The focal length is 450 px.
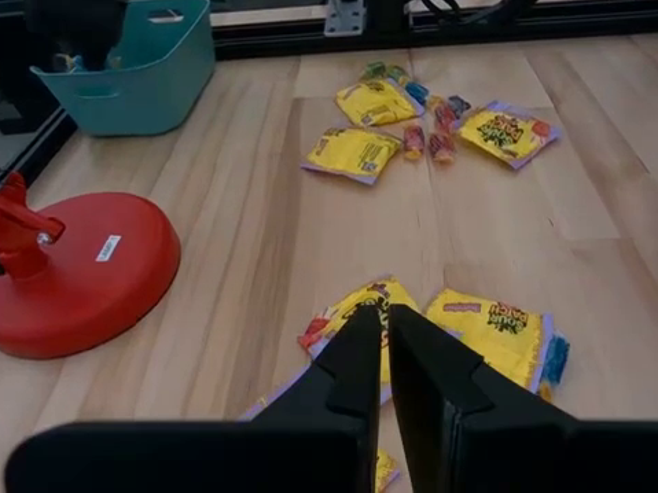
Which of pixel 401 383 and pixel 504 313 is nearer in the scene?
pixel 401 383

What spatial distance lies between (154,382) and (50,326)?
78 millimetres

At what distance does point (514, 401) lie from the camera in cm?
6.1

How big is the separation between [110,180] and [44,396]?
0.736 ft

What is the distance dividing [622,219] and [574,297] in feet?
0.309

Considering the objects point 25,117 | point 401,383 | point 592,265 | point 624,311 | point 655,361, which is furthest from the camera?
point 25,117

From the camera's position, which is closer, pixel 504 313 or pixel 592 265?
pixel 504 313

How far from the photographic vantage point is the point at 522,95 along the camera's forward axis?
474 mm

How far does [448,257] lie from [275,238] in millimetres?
135

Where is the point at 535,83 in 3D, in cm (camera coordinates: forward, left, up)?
(49.1, -23.0, 18.2)

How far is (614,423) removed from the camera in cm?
3.5

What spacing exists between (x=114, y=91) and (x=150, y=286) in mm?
233

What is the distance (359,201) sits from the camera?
0.378 m

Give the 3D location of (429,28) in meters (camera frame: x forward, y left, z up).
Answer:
(0.574, -0.130, 0.283)

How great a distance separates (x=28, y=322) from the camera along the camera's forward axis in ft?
0.944

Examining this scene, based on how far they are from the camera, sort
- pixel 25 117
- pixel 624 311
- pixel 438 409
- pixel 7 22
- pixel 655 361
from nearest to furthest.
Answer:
1. pixel 438 409
2. pixel 655 361
3. pixel 624 311
4. pixel 7 22
5. pixel 25 117

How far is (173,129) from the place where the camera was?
490mm

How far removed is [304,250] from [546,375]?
0.608 feet

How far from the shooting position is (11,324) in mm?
288

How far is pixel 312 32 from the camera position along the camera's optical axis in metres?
0.602

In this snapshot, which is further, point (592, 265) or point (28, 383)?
point (592, 265)

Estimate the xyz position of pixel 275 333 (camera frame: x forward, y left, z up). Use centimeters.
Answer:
(29.4, 3.5, -5.7)

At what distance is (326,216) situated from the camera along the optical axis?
1.209ft
